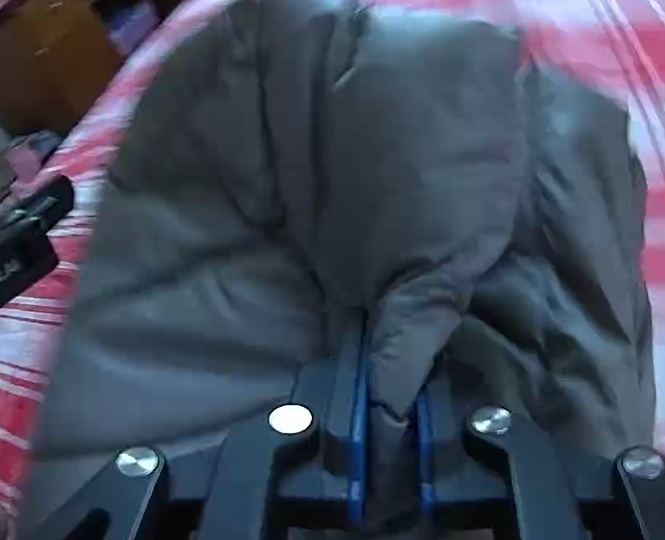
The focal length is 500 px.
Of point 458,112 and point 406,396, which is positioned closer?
point 406,396

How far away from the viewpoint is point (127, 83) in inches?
25.33

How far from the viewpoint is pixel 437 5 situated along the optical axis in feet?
1.420

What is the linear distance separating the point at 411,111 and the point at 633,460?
0.338 feet

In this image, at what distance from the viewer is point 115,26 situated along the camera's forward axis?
172.1 centimetres

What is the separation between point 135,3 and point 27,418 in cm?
212.2

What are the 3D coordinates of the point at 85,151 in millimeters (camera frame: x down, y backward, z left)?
(-135, -552, 309)

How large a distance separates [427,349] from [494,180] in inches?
1.90

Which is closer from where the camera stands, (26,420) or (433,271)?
(433,271)

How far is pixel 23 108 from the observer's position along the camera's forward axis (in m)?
1.698

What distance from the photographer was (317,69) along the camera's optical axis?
0.146 m

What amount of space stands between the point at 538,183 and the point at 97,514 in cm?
13.1

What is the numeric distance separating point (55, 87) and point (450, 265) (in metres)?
1.909

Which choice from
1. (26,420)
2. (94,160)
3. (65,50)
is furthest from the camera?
(65,50)

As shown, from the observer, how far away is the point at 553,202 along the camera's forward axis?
0.414 feet

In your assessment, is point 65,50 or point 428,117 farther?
point 65,50

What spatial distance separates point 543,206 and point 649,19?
12.79 inches

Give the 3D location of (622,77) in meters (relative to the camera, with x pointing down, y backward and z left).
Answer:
(-0.129, -0.285, -0.201)

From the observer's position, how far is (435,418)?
95 millimetres

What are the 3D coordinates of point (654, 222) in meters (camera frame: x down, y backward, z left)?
(-0.020, -0.222, -0.169)

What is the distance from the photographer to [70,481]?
16.2 centimetres

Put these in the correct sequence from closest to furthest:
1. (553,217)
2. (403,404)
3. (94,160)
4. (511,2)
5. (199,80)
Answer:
(403,404) < (553,217) < (199,80) < (511,2) < (94,160)

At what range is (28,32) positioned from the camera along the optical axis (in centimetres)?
136.2
